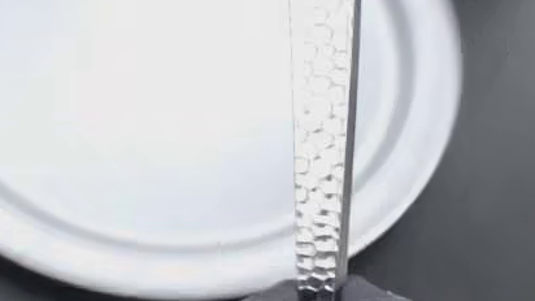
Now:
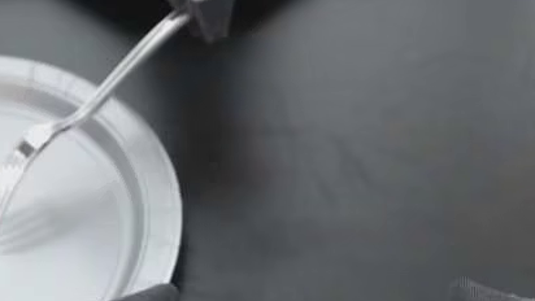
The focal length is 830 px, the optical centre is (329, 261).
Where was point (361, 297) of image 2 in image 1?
out of view
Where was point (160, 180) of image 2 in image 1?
[435, 75]
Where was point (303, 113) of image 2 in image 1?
out of view
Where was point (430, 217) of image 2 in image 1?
out of view
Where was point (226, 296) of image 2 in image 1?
[461, 232]
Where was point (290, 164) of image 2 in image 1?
out of view
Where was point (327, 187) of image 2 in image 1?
out of view
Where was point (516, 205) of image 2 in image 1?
out of view
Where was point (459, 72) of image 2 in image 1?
out of view
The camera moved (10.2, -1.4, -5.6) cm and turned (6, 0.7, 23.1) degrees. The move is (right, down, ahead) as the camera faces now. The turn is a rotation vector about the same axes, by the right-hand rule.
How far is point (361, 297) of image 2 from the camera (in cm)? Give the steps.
Match in image 1: out of view, so can't triangulate
Estimated depth: about 41.6 cm
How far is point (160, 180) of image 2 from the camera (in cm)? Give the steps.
Match in image 1: (435, 75)
Lens distortion: small
With the camera's turn undone = (435, 75) rotated by (-6, -0.7, -23.1) degrees = (360, 138)
Parallax in x = 360 - 160 = 200 px
Pixels from centre = 360 - 329 = 31 px
Depth = (focal length * move right - pixels from centre * move ahead) / parallax = (830 * 10.2 - 31 * (-5.6)) / 200 = (8466 - (-173.6)) / 200 = 8639.6 / 200 = 43.2 cm
